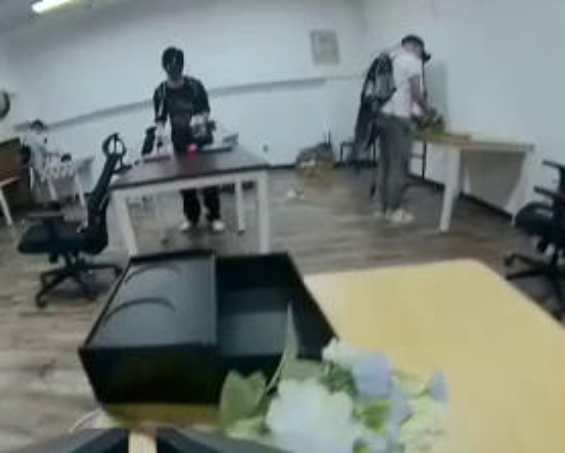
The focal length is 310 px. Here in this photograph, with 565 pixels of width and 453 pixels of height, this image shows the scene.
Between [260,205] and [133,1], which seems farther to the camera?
[133,1]

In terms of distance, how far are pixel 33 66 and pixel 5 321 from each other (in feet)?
15.341

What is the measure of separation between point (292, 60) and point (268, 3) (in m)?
0.933

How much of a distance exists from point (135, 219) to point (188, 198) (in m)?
0.945

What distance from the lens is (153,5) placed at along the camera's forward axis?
158.35 inches

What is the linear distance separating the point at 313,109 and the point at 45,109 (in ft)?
14.506

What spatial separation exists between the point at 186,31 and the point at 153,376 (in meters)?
5.247

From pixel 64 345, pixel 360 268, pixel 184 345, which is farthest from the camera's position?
pixel 360 268

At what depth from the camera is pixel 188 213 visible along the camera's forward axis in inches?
111.68

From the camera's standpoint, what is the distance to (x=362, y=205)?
11.409ft

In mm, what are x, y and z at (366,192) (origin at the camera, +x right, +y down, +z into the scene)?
(979, -393, 3900)

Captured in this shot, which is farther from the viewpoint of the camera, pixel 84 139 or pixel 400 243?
pixel 84 139

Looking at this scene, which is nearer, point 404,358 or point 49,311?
point 404,358

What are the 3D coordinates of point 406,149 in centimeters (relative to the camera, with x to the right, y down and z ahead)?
(106.5, -64.0, 279.7)

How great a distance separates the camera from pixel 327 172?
5.035 metres

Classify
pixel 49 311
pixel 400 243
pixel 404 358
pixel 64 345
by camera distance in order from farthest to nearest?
pixel 400 243 > pixel 49 311 > pixel 64 345 > pixel 404 358

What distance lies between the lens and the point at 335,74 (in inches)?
199.95

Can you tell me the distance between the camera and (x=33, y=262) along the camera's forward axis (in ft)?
7.212

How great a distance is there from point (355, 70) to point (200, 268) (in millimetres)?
5482

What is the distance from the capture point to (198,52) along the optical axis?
14.652ft

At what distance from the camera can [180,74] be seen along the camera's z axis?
2300 mm

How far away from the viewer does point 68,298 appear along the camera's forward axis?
1657 millimetres

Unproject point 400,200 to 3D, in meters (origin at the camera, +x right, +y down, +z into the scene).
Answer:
(1.069, -0.237, 3.003)
